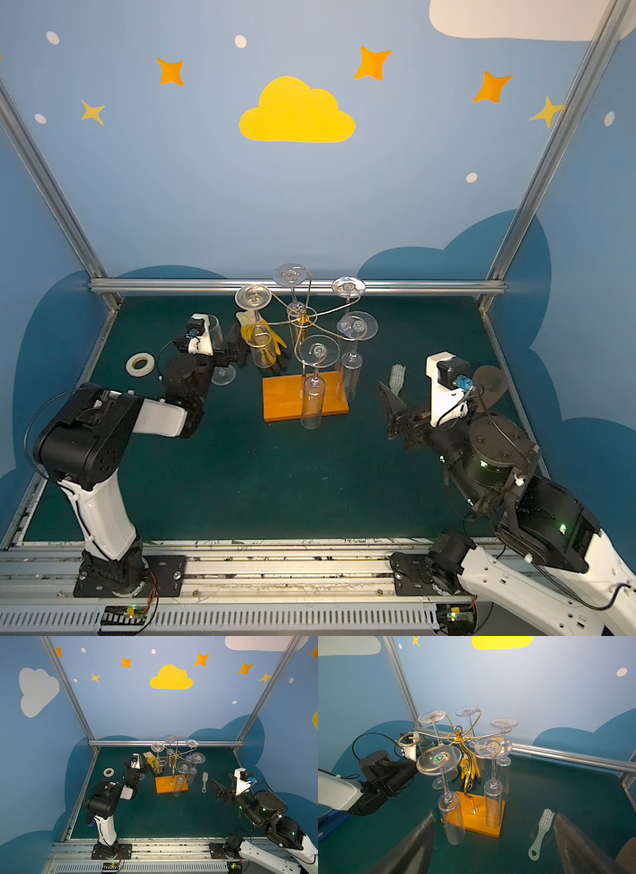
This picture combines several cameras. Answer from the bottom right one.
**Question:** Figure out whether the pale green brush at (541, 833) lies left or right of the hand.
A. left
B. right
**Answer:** B

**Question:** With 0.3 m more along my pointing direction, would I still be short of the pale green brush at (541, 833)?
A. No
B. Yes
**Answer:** A

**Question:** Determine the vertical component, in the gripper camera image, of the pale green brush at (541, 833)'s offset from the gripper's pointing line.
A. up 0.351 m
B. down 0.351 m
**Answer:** B

